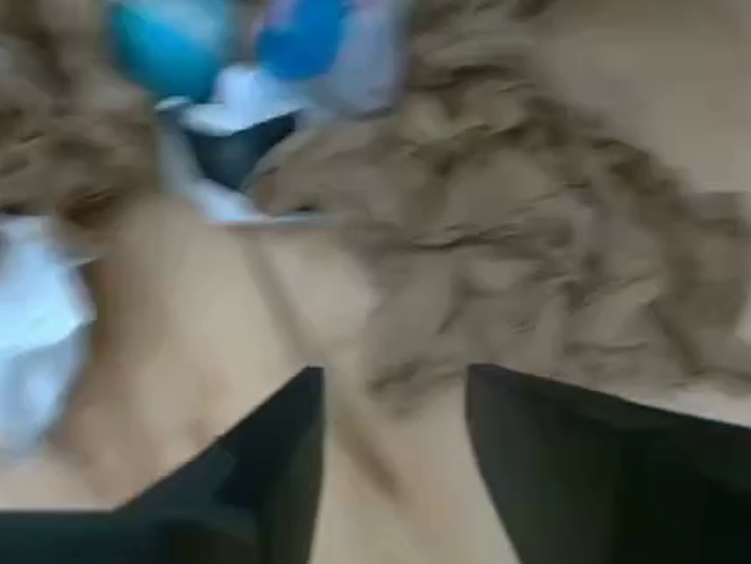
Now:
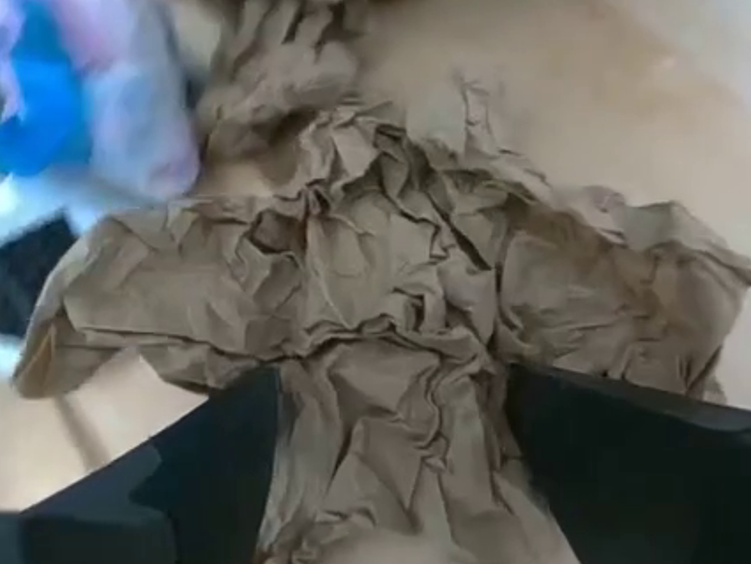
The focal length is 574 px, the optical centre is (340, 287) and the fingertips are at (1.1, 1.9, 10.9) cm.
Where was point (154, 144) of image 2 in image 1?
[376, 73]
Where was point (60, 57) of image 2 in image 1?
out of view
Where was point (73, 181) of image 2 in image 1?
[306, 84]
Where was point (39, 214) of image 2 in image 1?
[282, 107]
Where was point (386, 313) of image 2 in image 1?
[510, 225]
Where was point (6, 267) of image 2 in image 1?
[243, 138]
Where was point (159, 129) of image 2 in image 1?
[383, 63]
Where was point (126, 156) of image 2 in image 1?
[353, 78]
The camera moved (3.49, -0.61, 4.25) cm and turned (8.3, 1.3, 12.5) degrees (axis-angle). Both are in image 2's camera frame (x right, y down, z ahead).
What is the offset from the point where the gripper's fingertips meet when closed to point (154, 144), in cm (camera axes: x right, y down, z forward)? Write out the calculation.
Match in image 1: (376, 73)
Lens distortion: small
Without the rotation = (376, 73) rotated by (-8.3, -1.3, -12.5) degrees = (325, 162)
Disparity in x = 325 - 154 = 171 px
Pixels from centre = 325 - 340 = -15 px
Depth = (focal length × move right - pixels from centre × move ahead) / disparity = (574 × 3.49 - (-15) × 4.25) / 171 = (2003.26 - (-63.75)) / 171 = 2067.01 / 171 = 12.1 cm
Right of the camera = (x - centre x) × depth / focal length = (154 - 340) × 12.1 / 574 = -3.9 cm
Down from the camera = (y - centre y) × depth / focal length = (144 - 287) × 12.1 / 574 = -3.0 cm
Offset = (right, down, depth) - fingertips = (-3.9, -3.0, 12.1) - (1.1, 1.9, 10.9) = (-5.0, -4.9, 1.2) cm
Would the fingertips close on that exact spot? no
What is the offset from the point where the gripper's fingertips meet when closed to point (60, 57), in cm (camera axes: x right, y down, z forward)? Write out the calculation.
Match in image 1: out of view, so can't triangulate
Depth ≈ 11.2 cm
Right of the camera = (x - centre x) × depth / focal length = (60 - 340) × 11.2 / 574 = -5.5 cm
Down from the camera = (y - centre y) × depth / focal length = (57 - 287) × 11.2 / 574 = -4.5 cm
Offset = (right, down, depth) - fingertips = (-5.5, -4.5, 11.2) - (1.1, 1.9, 10.9) = (-6.6, -6.4, 0.3) cm
Would the fingertips close on that exact spot? no
